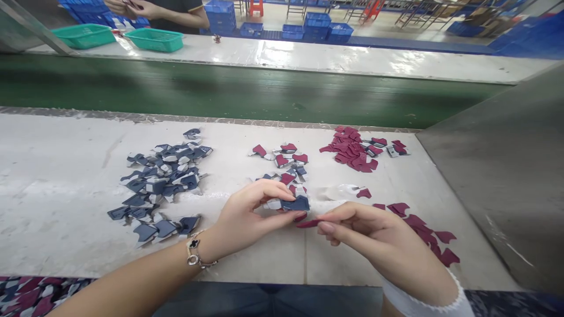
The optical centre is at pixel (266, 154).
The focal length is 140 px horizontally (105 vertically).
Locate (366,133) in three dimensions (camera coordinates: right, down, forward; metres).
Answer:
(0.283, -0.080, 0.390)

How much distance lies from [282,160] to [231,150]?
0.13 metres

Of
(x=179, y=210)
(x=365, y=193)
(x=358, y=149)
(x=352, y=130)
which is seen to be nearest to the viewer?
(x=179, y=210)

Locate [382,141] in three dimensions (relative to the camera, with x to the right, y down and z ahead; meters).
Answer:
(0.300, -0.045, 0.357)

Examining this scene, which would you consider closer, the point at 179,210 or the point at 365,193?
the point at 179,210

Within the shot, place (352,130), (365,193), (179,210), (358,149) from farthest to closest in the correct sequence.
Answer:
(352,130) → (358,149) → (365,193) → (179,210)

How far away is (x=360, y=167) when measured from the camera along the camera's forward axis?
0.33 metres

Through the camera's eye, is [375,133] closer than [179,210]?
No

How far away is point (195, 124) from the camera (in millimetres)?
383

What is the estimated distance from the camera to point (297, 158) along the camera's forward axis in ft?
1.05

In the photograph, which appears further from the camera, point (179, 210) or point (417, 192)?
point (417, 192)

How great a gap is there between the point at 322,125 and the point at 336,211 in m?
0.32

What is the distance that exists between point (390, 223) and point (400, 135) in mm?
398

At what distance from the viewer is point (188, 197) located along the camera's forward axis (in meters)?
0.28

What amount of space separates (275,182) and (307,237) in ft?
0.55

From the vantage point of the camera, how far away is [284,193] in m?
0.17

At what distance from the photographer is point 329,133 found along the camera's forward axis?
0.38m

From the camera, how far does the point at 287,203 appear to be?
7.11 inches

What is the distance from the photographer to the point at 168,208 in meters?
0.27

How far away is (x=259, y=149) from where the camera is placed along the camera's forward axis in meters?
0.33

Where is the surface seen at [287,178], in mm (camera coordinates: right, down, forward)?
(41, 62, 276)

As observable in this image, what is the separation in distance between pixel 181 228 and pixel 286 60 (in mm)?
868

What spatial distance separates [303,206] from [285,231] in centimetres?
12.2
